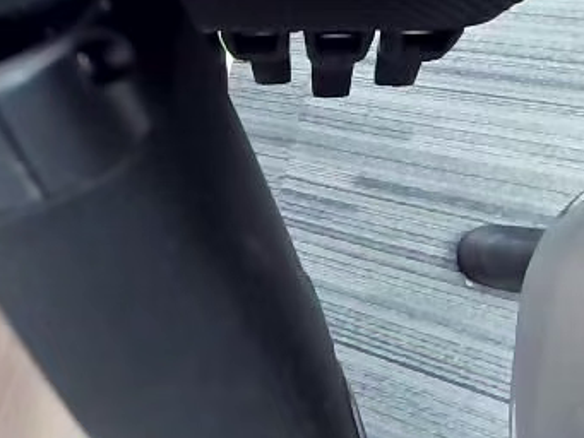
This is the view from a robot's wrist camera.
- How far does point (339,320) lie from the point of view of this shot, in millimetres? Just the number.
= 623
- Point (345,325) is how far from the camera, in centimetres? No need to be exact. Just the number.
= 62
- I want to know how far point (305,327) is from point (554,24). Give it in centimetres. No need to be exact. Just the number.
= 61
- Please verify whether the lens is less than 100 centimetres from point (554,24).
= yep
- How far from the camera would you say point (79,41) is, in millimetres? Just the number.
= 44
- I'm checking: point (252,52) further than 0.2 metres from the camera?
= nope
